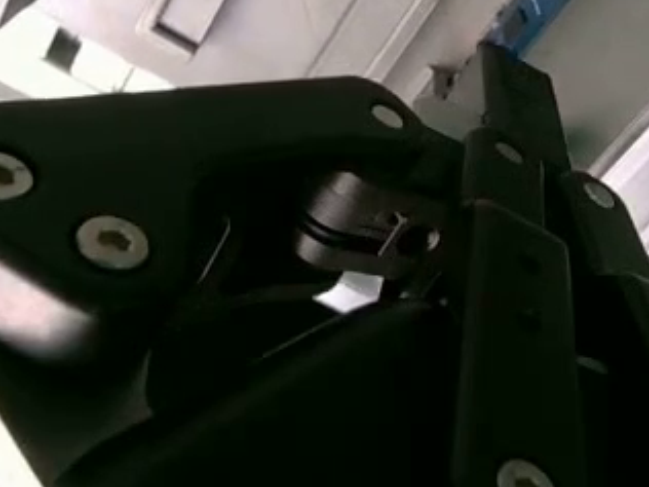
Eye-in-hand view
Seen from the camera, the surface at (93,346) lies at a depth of 7.8 cm.
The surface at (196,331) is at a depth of 9.5 cm.
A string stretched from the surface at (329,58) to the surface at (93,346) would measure 16.3 cm.
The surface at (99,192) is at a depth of 8.5 cm.
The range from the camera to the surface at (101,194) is 8.5 cm.
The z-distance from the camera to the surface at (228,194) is 10.2 cm.
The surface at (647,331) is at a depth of 9.3 cm.
